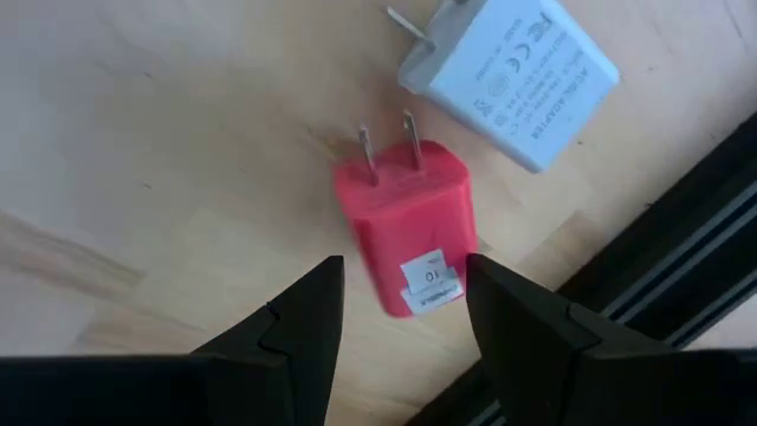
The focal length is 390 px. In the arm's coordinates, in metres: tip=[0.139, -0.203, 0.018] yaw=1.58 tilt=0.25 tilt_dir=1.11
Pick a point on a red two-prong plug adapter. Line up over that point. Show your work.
Red two-prong plug adapter: pixel (407, 219)
Where the gripper would land: (413, 275)
Gap right in the picture: about -0.003 m
Gap up in the picture: about 0.019 m
Picture right, in the arm's axes = (cos(yaw), sin(yaw)) = (cos(1.58), sin(1.58)) = (-0.009, 1.000)
Picture up, in the arm's axes = (-sin(yaw), cos(yaw)) = (-1.000, -0.009)
Move = gap right * picture right + gap up * picture up = -0.003 * (-0.009, 1.000) + 0.019 * (-1.000, -0.009) = (-0.019, -0.003) m
Target = tip + move = (0.139, -0.203) + (-0.019, -0.003) = (0.120, -0.206) m
Length of the move = sqrt((-0.019)^2 + (-0.003)^2) = 0.019 m
Lined up already (within 0.02 m)? 0.019 < 0.02, so yes
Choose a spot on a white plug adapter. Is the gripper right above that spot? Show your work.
White plug adapter: pixel (510, 72)
Where the gripper would land: (413, 275)
Gap right in the picture: about 0.024 m
Gap up in the picture: about 0.053 m
Picture right, in the arm's axes = (cos(yaw), sin(yaw)) = (cos(1.58), sin(1.58)) = (-0.009, 1.000)
Picture up, in the arm's axes = (-sin(yaw), cos(yaw)) = (-1.000, -0.009)
Move = gap right * picture right + gap up * picture up = 0.024 * (-0.009, 1.000) + 0.053 * (-1.000, -0.009) = (-0.053, 0.024) m
Target = tip + move = (0.139, -0.203) + (-0.053, 0.024) = (0.086, -0.179) m
Length of the move = sqrt((-0.053)^2 + 0.024^2) = 0.058 m
Lined up (within 0.02 m)? 0.058 >= 0.02, so no
